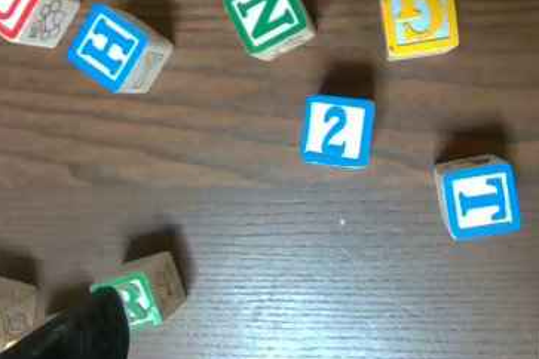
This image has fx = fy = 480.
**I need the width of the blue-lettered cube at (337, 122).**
1.2 in.

